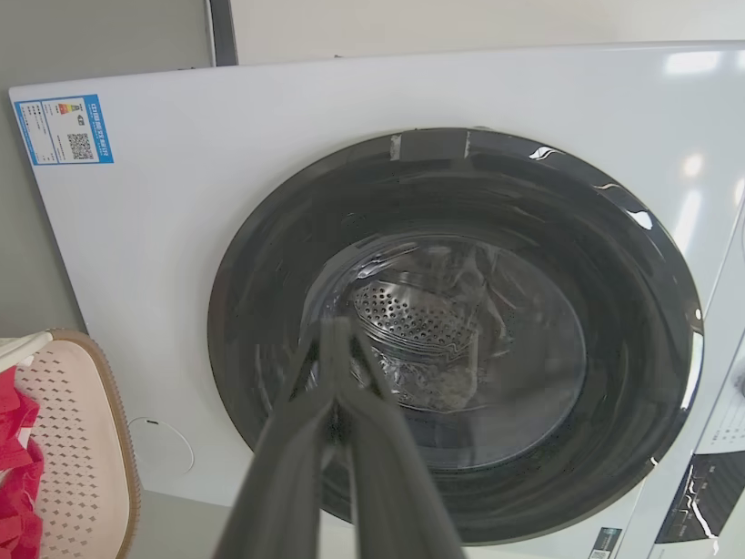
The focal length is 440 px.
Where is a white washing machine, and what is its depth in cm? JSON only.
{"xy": [581, 216], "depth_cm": 38.9}
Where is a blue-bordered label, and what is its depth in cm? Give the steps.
Location: (60, 122)
Edges: (60, 98), (67, 164)
Size in the image = √((67 − 60)² + (164 − 98)²) = 66 px
True size ≈ 6.6 cm
Distance from the camera = focal length × true size ÷ size in the image = 440 × 6.6 ÷ 66 = 44.0 cm
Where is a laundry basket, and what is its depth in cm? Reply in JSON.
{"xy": [100, 518], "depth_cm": 49.3}
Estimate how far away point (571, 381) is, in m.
0.47
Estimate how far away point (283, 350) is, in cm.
51.1
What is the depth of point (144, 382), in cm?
58.5
